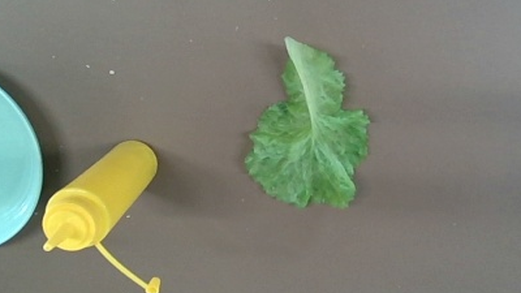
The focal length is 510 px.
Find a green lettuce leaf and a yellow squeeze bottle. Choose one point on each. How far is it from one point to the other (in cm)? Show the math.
Green lettuce leaf: at (308, 139), depth ≈ 47.4 cm
Yellow squeeze bottle: at (82, 211), depth ≈ 35.5 cm
Gap across the image ≈ 16.8 cm
Depth gap = 47.4 − 35.5 = 11.9 cm
Straight-line distance = √(gap across the image² + depth gap²) = √(16.8² + 11.9²) = 20.6 cm
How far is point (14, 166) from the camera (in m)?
0.492
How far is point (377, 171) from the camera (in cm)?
50.5
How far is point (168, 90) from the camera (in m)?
0.481
